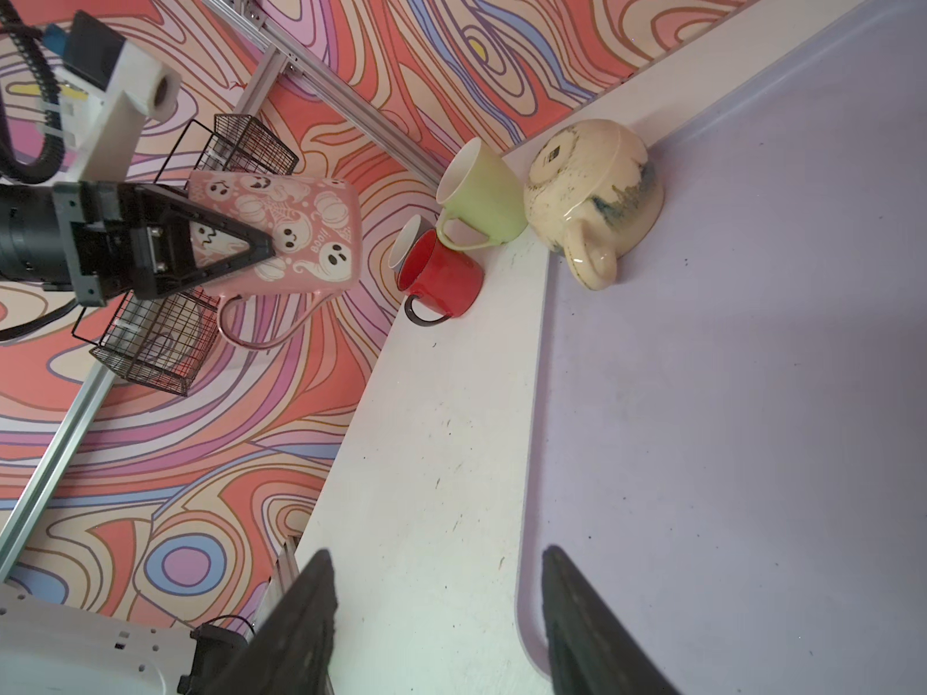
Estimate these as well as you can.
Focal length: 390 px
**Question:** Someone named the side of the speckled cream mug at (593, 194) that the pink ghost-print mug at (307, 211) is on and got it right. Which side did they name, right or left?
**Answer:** left

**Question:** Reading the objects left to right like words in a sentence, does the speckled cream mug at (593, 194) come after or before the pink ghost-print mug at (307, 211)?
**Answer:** after

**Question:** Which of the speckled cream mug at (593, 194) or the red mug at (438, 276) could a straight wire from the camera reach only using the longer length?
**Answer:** the red mug

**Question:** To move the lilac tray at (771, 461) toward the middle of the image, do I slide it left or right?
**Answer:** left

